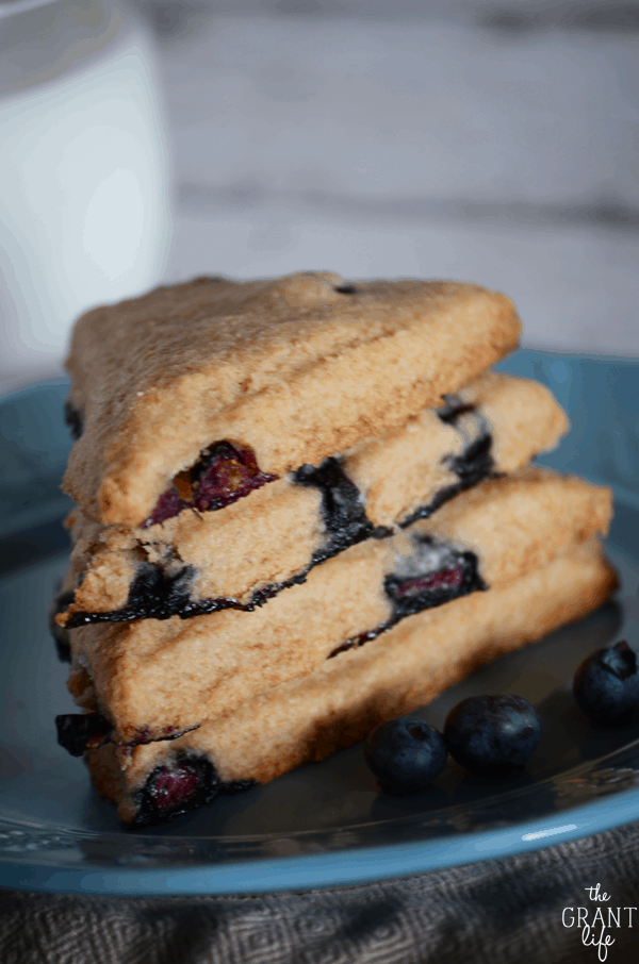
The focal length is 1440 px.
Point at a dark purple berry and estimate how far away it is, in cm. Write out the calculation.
Location: (211, 483)
Edges: (142, 524), (256, 460)
Apparent span = sqrt((256 - 142)^2 + (524 - 460)^2) = 131 px
True span: about 1.8 cm
Distance = focal length * true span / apparent span = 1440 * 1.8 / 131 = 19.8 cm
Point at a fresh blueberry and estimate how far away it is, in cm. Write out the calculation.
Location: (492, 732)
Edges: (444, 738), (540, 727)
Apparent span = sqrt((540 - 444)^2 + (738 - 727)^2) = 97 px
True span: about 1.4 cm
Distance = focal length * true span / apparent span = 1440 * 1.4 / 97 = 20.8 cm
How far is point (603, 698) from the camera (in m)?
0.217
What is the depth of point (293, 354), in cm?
21.2
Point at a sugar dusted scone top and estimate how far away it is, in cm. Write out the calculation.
Location: (263, 376)
Edges: (84, 417), (515, 315)
Apparent span = sqrt((515 - 84)^2 + (417 - 315)^2) = 443 px
True span: about 6.6 cm
Distance = focal length * true span / apparent span = 1440 * 6.6 / 443 = 21.5 cm
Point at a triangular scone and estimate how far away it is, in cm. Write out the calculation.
Location: (349, 693)
Edges: (111, 799), (609, 569)
Apparent span = sqrt((609 - 111)^2 + (799 - 569)^2) = 549 px
True span: about 8.6 cm
Distance = focal length * true span / apparent span = 1440 * 8.6 / 549 = 22.6 cm
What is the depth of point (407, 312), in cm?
22.6
